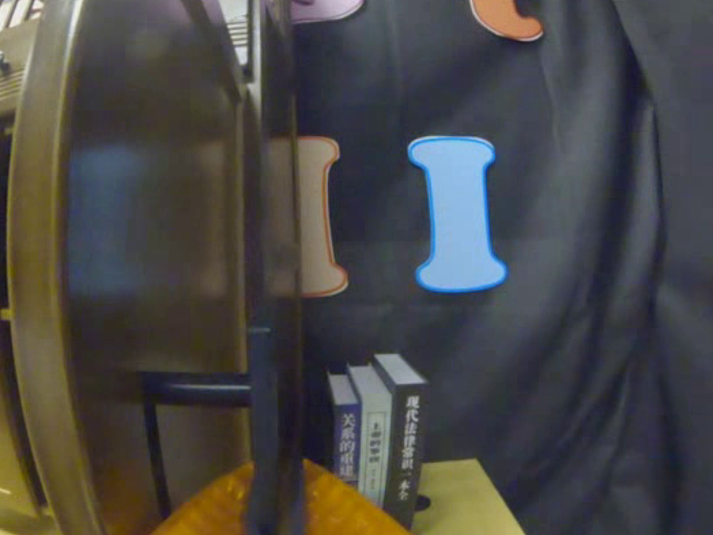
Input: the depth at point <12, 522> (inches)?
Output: 14.5 in.
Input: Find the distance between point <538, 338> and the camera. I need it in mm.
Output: 746 mm.
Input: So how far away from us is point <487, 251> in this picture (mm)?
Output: 752 mm.
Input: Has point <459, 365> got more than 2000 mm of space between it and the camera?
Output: No.
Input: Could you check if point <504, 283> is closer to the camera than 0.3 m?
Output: No.
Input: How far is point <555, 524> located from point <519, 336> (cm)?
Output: 53.3 cm.
